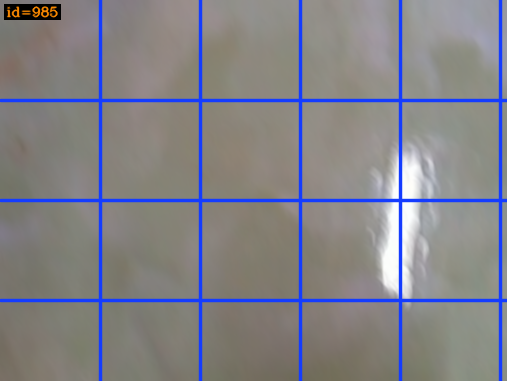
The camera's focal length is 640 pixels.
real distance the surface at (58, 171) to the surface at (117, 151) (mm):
8
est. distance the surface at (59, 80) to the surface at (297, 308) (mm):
44
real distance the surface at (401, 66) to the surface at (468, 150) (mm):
15
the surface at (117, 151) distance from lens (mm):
84
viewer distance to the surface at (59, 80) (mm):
82
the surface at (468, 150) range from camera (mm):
89
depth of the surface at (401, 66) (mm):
87
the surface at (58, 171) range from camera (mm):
83
